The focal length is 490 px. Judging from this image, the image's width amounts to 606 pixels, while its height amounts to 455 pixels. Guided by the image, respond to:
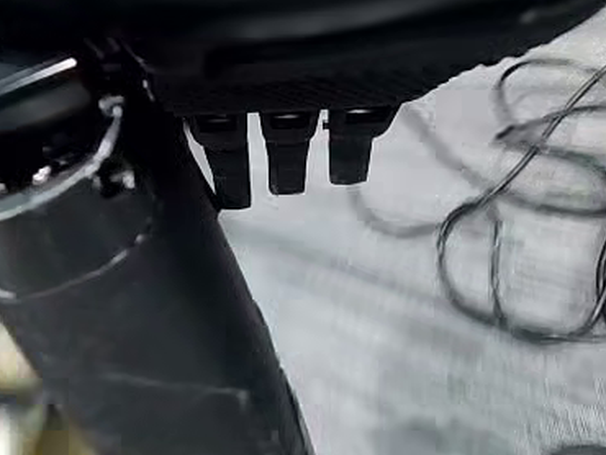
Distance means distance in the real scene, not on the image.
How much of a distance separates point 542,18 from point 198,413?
75 mm

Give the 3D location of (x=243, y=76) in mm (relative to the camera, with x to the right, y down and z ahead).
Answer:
(-8, -19, 62)

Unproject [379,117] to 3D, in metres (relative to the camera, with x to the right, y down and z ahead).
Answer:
(0.013, -0.020, 0.093)

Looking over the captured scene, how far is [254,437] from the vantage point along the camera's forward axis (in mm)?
93

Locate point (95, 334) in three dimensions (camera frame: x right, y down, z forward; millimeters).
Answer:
(-31, 16, 69)

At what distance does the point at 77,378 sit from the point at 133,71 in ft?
0.155

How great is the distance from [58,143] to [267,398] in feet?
0.196

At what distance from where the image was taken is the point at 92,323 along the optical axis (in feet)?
0.224

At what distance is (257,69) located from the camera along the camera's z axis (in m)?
0.061

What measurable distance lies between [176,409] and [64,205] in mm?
42

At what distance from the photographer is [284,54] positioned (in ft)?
0.191

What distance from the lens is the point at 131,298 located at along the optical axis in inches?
2.72

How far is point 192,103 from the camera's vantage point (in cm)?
6.7

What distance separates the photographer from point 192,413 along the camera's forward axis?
0.083m

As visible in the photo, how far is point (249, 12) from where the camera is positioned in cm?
5.2

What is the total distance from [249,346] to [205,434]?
0.059ft

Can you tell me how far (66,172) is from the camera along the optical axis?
0.196 feet

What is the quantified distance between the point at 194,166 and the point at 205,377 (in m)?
0.036
